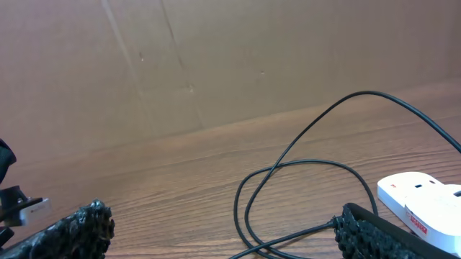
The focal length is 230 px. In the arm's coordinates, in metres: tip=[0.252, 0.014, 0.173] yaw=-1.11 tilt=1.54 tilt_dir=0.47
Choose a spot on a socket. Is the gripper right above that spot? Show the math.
Socket: at (425, 201)
Going straight down, the gripper lands: below the picture
Gap right in the picture ≈ 0.163 m
Gap up in the picture ≈ 0.102 m
Picture right, in the arm's axes = (cos(yaw), sin(yaw)) = (cos(-1.11), sin(-1.11)) = (0.445, -0.896)
Picture up, in the arm's axes = (-sin(yaw), cos(yaw)) = (0.896, 0.445)
Move = gap right * picture right + gap up * picture up = 0.163 * (0.445, -0.896) + 0.102 * (0.896, 0.445) = (0.164, -0.101) m
Goal = tip + move = (0.252, 0.014) + (0.164, -0.101) = (0.416, -0.087) m
Length of the move = sqrt(0.164^2 + (-0.101)^2) = 0.193 m
Lined up (within 0.02 m)? 0.193 >= 0.02, so no
